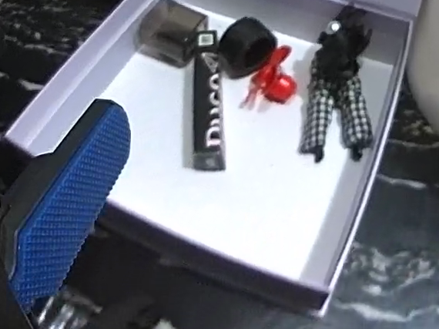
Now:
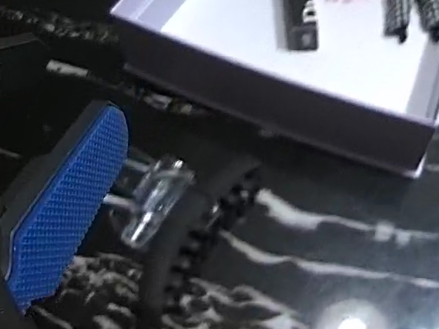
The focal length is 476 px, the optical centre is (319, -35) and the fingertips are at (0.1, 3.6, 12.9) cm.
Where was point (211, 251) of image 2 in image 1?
out of view
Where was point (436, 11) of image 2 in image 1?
[357, 127]
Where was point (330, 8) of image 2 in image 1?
[243, 117]
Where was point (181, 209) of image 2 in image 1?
out of view
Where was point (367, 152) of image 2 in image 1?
[269, 292]
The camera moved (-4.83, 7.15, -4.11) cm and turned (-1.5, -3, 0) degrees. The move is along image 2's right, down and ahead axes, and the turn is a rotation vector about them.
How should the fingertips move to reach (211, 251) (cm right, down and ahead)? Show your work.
In image 1: out of view, so can't triangulate
Estimated depth ≈ 23.1 cm
Right of the camera ≈ -6.2 cm
Down from the camera ≈ 16.3 cm
From the fingertips = (right, down, depth) − fingertips = (-6.2, 16.3, 23.1) − (0.1, 3.6, 12.9) = (-6.3, 12.7, 10.2) cm
If I closed now, would that point be between the fingertips? no
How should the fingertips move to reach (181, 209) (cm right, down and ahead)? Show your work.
In image 1: out of view, so can't triangulate
Estimated depth ≈ 23.3 cm
Right of the camera ≈ -7.7 cm
Down from the camera ≈ 13.6 cm
From the fingertips = (right, down, depth) − fingertips = (-7.7, 13.6, 23.3) − (0.1, 3.6, 12.9) = (-7.8, 10.0, 10.4) cm
If I closed now, would that point be between the fingertips? no
